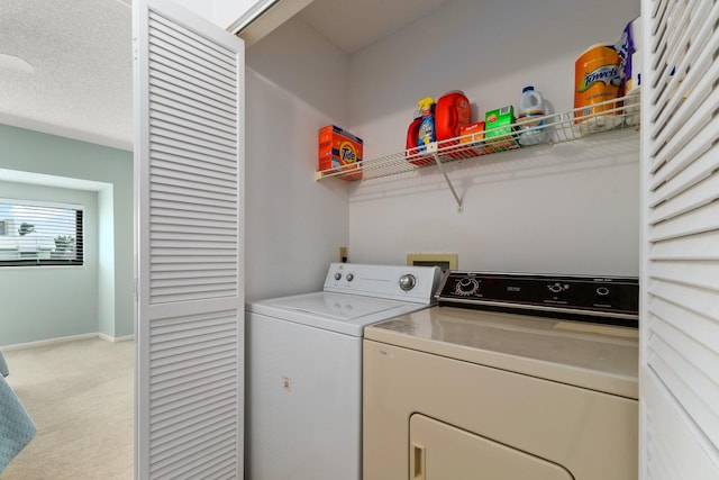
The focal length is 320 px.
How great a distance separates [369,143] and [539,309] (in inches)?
56.6

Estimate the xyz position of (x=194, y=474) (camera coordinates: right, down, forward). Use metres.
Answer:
(-0.66, 0.95, 1.30)

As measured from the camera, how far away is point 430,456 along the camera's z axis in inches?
35.6

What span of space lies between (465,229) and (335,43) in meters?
1.54

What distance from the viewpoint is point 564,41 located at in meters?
1.41

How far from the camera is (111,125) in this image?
11.8 feet

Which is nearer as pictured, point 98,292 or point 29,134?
point 29,134

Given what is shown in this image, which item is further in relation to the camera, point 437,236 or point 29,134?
point 29,134

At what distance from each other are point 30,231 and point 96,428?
3526mm

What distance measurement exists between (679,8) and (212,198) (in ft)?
4.62

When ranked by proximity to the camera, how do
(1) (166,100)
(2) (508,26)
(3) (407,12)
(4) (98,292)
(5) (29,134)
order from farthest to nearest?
(4) (98,292) > (5) (29,134) > (3) (407,12) > (2) (508,26) > (1) (166,100)

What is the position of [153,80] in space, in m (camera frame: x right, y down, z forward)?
(-0.75, -0.58, 1.17)

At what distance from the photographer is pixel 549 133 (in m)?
1.42

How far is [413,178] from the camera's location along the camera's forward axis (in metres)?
1.91

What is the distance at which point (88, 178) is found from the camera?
4070mm

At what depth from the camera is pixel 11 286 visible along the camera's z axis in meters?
3.98

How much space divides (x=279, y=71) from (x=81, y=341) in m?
4.83

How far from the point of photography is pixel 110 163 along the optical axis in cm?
427

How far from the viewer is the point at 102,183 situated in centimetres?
425

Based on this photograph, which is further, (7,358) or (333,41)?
(7,358)

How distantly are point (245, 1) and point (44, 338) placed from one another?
5.15 metres

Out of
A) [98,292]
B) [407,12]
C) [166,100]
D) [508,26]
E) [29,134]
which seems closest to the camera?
[166,100]

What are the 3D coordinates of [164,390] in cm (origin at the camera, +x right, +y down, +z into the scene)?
(-74, 57, 121)
